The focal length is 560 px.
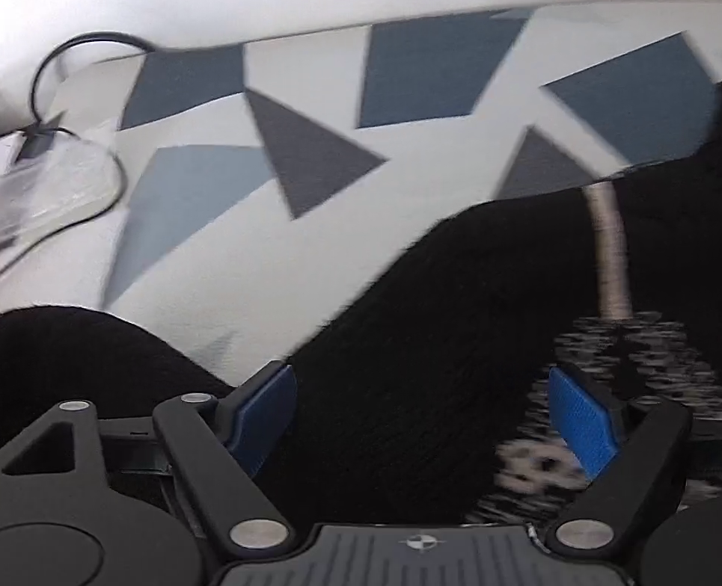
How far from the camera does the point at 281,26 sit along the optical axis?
1.198 ft

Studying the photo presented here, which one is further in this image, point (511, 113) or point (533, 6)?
point (533, 6)

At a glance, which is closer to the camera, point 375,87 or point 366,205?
point 366,205

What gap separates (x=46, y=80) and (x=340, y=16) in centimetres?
26.9

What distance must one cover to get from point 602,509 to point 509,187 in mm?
190

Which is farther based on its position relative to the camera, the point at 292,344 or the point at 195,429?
the point at 292,344

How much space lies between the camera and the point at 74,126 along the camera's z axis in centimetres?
36.9

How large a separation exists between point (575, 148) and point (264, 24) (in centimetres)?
24.7

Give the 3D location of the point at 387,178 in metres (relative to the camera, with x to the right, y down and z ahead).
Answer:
(0.012, -0.053, 0.258)

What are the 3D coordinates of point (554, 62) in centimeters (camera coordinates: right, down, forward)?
(10.7, -12.8, 28.0)

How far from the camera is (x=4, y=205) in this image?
1.155 ft

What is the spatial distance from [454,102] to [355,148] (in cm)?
5.8

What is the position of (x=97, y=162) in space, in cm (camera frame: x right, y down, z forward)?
(-17.7, -8.2, 33.6)

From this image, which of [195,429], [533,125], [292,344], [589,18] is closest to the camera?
[195,429]

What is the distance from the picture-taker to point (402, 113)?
28.2 cm

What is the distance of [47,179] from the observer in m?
0.346

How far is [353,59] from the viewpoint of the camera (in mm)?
324

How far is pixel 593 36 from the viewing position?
0.286m

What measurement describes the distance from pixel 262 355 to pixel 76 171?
219 millimetres

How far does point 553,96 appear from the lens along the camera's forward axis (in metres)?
0.263

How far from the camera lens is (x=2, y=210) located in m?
0.351

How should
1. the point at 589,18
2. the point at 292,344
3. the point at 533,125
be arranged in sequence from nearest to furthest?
the point at 292,344 < the point at 533,125 < the point at 589,18

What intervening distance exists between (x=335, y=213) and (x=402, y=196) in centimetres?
3.2
